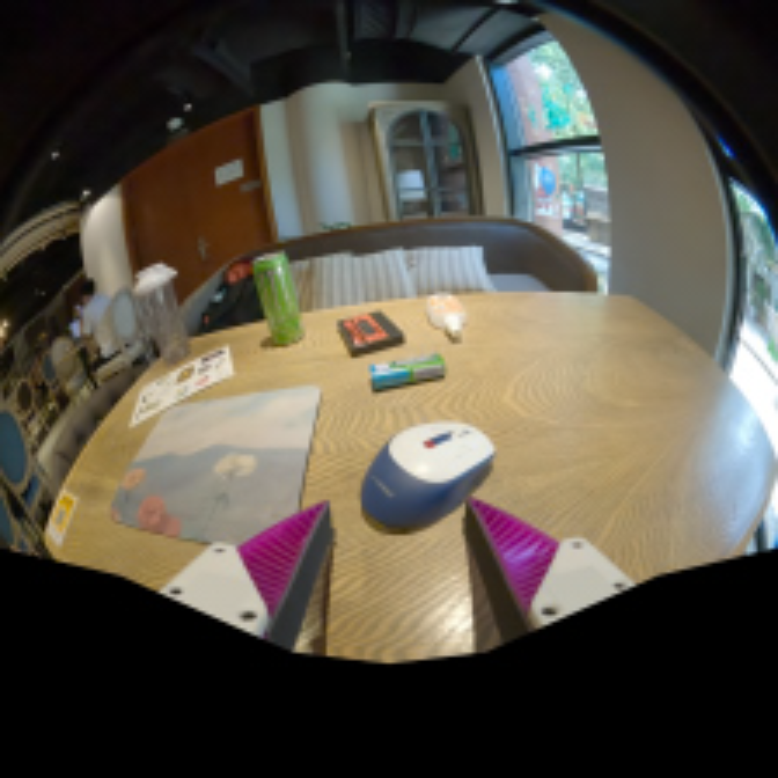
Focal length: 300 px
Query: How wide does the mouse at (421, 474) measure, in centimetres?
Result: 6.9 centimetres
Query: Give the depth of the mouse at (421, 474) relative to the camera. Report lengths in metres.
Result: 0.198 metres
